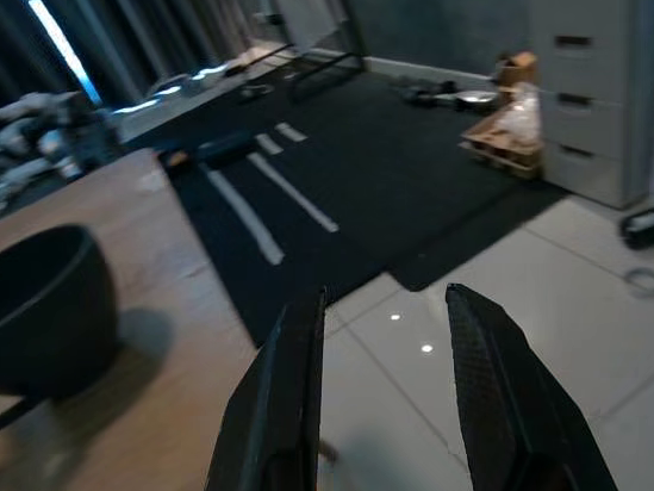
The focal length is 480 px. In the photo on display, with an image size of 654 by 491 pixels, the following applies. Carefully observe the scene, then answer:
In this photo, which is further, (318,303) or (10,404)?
(10,404)

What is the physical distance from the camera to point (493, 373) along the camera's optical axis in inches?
2.99

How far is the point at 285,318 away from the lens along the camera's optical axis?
0.093m

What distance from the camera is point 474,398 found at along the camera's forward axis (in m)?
0.084

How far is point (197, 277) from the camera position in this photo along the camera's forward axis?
0.324 m

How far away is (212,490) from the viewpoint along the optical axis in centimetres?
6.6

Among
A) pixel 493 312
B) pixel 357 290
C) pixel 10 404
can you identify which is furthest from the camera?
pixel 357 290

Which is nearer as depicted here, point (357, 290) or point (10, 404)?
point (10, 404)

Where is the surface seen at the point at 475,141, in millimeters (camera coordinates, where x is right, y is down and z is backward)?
(447, -312, -1434)

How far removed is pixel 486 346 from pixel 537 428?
1.7 centimetres

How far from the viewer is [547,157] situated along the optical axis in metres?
1.256

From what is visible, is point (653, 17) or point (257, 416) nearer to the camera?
point (257, 416)

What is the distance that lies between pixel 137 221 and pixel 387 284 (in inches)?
34.04

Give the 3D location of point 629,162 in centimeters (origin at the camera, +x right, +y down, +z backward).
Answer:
(68.1, -18.6, -106.7)

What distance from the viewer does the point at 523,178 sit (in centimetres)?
134.3

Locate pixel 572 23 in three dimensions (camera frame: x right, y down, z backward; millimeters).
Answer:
(511, -462, -984)

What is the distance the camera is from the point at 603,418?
0.806m

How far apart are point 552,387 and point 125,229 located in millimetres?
397

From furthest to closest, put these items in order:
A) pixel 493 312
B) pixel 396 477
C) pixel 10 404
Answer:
pixel 396 477, pixel 10 404, pixel 493 312

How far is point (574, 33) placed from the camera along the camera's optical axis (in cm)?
99.3

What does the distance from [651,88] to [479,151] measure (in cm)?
51.1

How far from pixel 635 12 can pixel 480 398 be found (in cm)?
106.6

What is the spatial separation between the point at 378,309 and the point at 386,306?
22 millimetres
